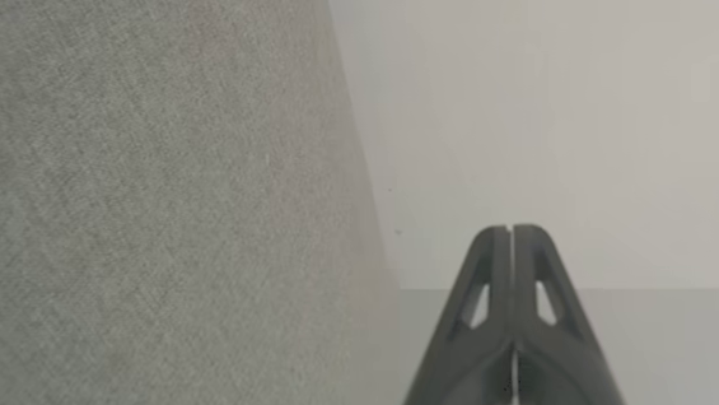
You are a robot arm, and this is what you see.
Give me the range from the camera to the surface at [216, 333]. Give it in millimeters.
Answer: approx. 262mm
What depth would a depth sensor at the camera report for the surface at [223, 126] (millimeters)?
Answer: approx. 263mm
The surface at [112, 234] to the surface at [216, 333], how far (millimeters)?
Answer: approx. 69mm
